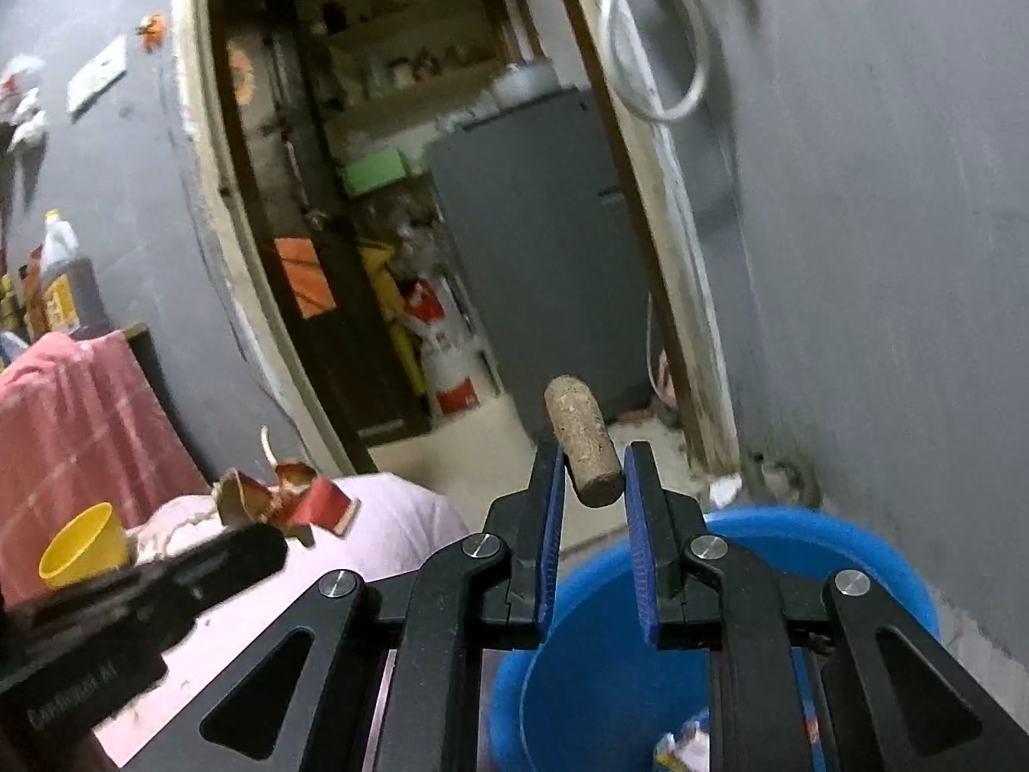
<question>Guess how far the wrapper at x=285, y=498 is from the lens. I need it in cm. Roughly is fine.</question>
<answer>About 13 cm.</answer>
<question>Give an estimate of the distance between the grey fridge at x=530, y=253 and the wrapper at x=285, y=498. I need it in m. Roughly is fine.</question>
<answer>About 0.98 m.</answer>
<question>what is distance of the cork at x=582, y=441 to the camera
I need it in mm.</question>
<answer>About 120 mm.</answer>
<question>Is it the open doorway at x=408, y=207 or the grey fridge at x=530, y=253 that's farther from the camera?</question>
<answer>The open doorway.</answer>
